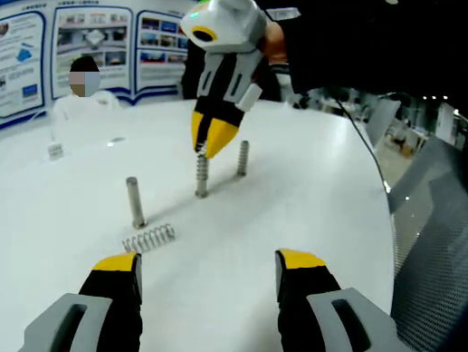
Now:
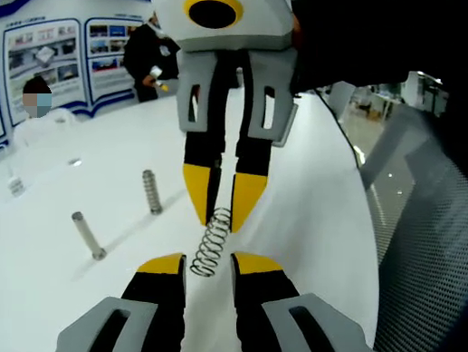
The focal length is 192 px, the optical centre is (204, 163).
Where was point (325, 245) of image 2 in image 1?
[350, 251]
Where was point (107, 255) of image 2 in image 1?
[148, 225]
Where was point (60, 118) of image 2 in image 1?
[103, 100]
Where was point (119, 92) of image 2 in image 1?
[163, 86]
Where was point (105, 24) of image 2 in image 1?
[157, 19]
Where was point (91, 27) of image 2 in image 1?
[144, 19]
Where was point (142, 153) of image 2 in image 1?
[188, 144]
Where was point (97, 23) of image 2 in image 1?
[149, 16]
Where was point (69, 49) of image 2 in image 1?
[119, 36]
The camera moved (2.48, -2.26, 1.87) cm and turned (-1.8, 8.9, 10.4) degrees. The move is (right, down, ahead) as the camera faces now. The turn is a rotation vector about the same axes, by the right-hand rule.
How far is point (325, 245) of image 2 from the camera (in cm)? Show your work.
In image 1: (350, 251)
Lens distortion: too large to triangulate
Estimated depth ≈ 16.0 cm
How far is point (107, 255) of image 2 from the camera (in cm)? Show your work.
In image 1: (148, 225)
Lens distortion: too large to triangulate
Estimated depth ≈ 16.9 cm
